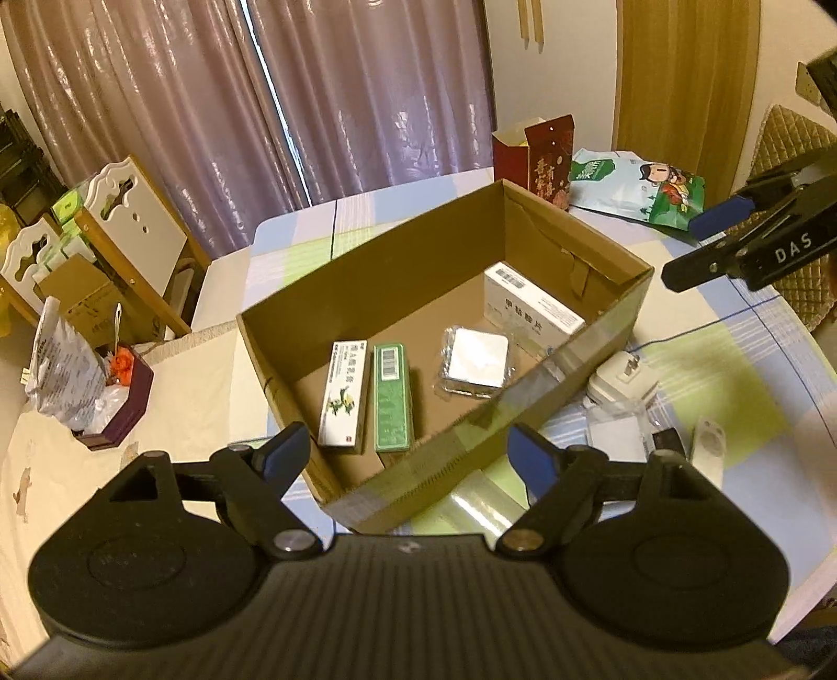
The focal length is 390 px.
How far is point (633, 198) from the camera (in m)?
0.508
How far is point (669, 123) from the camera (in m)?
0.640
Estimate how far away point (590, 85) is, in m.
0.677
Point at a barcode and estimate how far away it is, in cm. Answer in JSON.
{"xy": [387, 355], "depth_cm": 37.2}
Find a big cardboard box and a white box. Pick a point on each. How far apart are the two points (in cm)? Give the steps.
Big cardboard box: at (414, 282), depth ~ 44.4 cm
White box: at (344, 402), depth ~ 37.9 cm
Offset across the image ~ 14.5 cm
Depth offset = 44.4 - 37.9 = 6.5 cm
Distance = sqrt(offset across the image**2 + depth offset**2) = sqrt(14.5**2 + 6.5**2) = 15.9 cm
